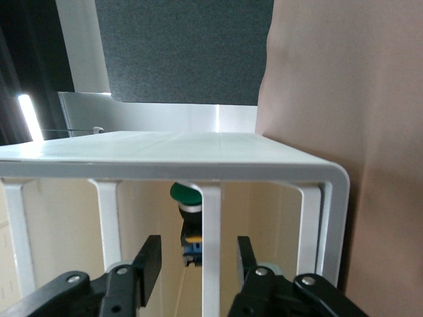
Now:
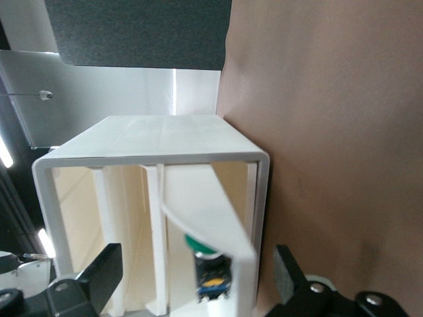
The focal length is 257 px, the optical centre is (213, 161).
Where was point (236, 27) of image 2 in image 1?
[280, 10]
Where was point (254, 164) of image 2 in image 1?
[315, 191]
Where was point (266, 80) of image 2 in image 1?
[334, 40]
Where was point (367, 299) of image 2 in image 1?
on the gripper
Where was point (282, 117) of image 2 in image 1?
[383, 84]
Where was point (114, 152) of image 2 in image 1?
[48, 156]
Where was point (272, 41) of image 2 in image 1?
out of view
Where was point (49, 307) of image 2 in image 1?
on the gripper
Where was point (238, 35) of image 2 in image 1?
[284, 17]
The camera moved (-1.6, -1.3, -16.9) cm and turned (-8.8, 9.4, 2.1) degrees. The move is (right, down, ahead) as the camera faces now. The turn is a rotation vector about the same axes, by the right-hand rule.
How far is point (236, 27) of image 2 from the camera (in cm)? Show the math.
Match in image 1: (280, 10)
Lens distortion: small
Corrected for the turn = (280, 10) rotated by (8.8, -9.4, -2.1) degrees = (235, -45)
Disparity in y = -45 − 27 = -72 px
Pixels from centre = -45 − 161 = -206 px
Depth = (focal length × move down − pixels from centre × move ahead) / disparity = (257 × (-1.3) − (-206) × (-16.9)) / (-72) = (-334.1 − 3481.4) / (-72) = -3815.5 / (-72) = 53.0 cm
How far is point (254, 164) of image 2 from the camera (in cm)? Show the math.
Match in image 1: (315, 191)
Lens distortion: small
Corrected for the turn = (315, 191) rotated by (8.8, -9.4, -2.1) degrees = (269, 148)
Disparity in y = 148 − 164 = -16 px
Pixels from centre = 148 − 161 = -13 px
Depth = (focal length × move down − pixels from centre × move ahead) / disparity = (257 × (-1.3) − (-13) × (-16.9)) / (-16) = (-334.1 − 219.7) / (-16) = -553.8 / (-16) = 34.6 cm
